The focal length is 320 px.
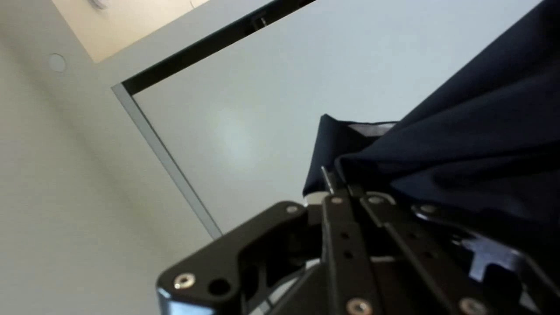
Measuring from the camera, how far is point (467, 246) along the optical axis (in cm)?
10.7

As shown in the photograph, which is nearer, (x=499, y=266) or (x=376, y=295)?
(x=376, y=295)

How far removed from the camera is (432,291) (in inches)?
2.98

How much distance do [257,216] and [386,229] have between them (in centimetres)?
4.6

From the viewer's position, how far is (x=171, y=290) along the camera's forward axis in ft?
0.27

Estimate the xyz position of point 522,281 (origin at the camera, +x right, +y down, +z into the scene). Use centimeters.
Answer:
(7.1, 3.6, 9.5)

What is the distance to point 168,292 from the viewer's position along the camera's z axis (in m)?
0.08

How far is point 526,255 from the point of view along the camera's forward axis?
0.310ft

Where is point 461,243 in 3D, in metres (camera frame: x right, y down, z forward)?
(0.061, 0.029, 0.108)

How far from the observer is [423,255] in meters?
0.09

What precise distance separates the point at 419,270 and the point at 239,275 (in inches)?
1.92

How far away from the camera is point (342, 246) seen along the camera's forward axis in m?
0.09

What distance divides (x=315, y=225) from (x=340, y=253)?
33 mm

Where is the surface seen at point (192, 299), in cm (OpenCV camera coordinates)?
(-2.3, 3.6, 8.1)

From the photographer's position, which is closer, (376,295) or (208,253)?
(376,295)

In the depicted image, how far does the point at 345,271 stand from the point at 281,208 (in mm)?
45

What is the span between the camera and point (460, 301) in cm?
7.0

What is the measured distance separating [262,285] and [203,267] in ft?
0.10

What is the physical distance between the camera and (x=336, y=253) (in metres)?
0.09
